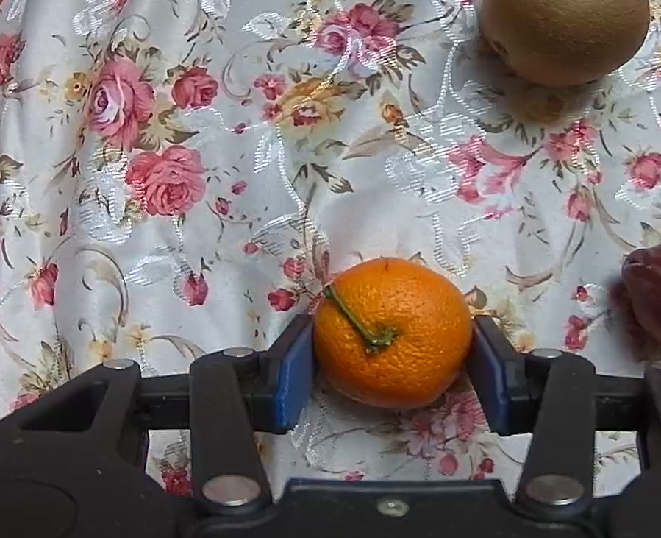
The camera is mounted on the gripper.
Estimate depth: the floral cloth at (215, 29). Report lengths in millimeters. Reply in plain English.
Its depth is about 183 mm.
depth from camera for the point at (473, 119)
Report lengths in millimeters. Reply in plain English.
About 174 mm from the camera.
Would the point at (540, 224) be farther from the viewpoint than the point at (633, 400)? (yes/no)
yes
